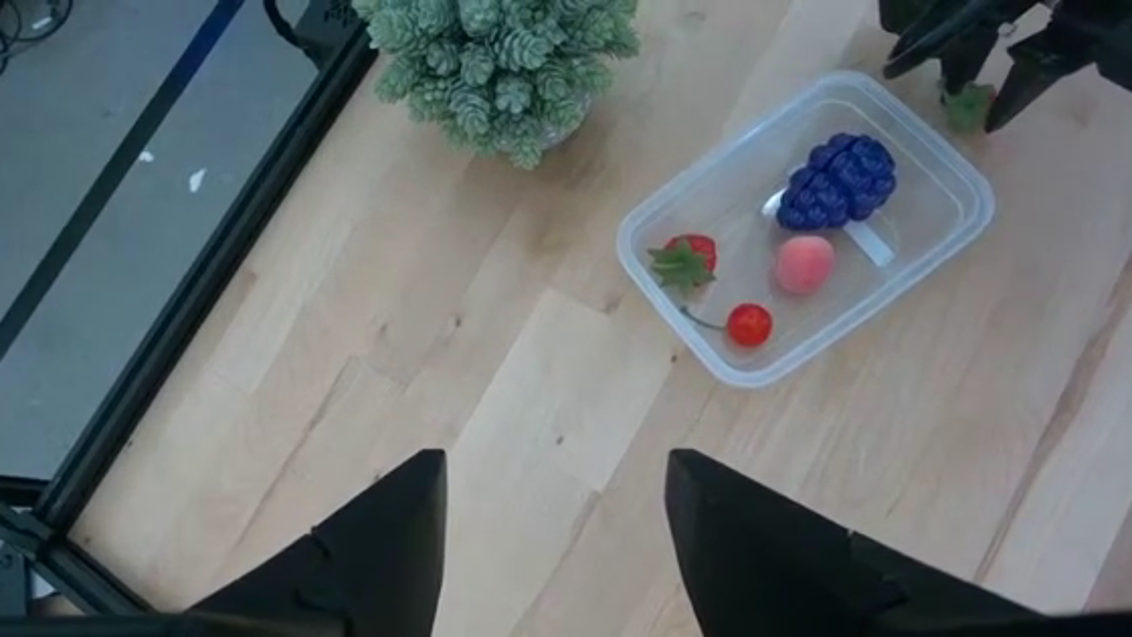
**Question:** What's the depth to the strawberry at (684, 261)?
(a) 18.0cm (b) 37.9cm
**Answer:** (b) 37.9cm

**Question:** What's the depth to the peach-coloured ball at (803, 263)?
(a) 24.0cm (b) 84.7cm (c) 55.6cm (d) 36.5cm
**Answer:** (d) 36.5cm

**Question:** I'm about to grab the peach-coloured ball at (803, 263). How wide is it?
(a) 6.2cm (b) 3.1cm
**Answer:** (b) 3.1cm

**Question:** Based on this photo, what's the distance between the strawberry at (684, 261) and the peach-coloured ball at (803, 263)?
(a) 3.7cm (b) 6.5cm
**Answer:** (b) 6.5cm

